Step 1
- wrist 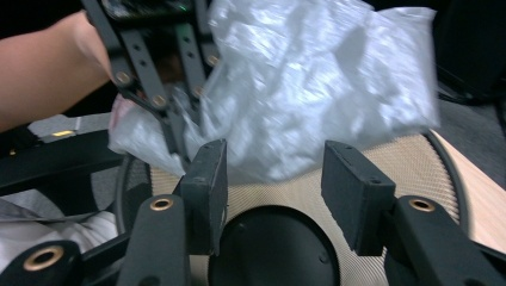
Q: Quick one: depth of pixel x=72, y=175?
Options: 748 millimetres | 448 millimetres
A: 448 millimetres
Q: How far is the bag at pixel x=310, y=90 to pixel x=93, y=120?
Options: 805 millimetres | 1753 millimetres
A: 1753 millimetres
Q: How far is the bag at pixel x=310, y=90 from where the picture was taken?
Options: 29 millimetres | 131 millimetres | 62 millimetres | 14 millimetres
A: 131 millimetres
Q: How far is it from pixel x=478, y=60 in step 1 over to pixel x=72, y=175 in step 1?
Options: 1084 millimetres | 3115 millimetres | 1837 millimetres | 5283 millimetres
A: 1837 millimetres
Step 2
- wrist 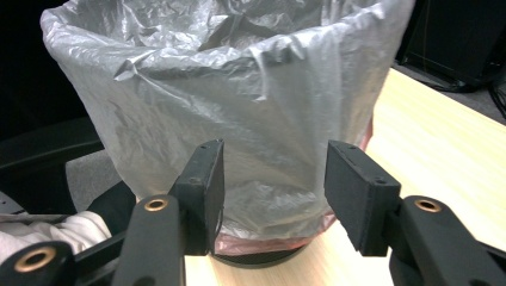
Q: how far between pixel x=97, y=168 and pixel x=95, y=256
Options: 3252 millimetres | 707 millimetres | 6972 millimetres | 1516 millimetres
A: 1516 millimetres
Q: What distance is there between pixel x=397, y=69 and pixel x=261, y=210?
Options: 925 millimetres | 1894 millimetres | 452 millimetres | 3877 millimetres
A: 1894 millimetres
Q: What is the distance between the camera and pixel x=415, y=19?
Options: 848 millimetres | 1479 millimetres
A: 1479 millimetres
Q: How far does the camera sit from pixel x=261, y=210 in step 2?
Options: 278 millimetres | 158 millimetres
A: 158 millimetres
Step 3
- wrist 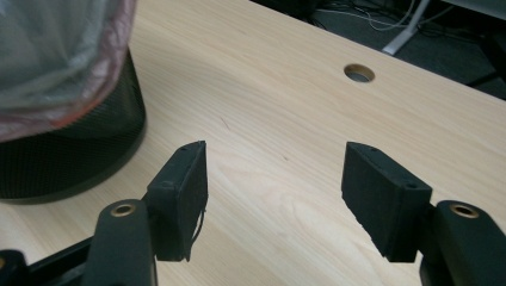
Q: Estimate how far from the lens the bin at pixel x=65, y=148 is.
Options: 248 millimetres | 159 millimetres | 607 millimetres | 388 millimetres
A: 248 millimetres
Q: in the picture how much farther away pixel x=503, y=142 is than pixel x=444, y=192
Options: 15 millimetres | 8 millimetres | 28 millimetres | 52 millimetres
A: 52 millimetres
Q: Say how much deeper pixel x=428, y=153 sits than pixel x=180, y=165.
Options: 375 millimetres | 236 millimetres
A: 236 millimetres
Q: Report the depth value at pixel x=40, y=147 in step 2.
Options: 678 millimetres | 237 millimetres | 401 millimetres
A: 401 millimetres
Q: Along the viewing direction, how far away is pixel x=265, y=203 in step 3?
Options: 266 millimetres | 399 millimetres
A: 266 millimetres
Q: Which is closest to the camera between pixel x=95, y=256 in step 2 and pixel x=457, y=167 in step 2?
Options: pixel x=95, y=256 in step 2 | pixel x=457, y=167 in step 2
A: pixel x=95, y=256 in step 2
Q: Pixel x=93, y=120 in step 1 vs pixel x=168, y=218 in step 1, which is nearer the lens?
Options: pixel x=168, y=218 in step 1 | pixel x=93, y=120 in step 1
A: pixel x=168, y=218 in step 1
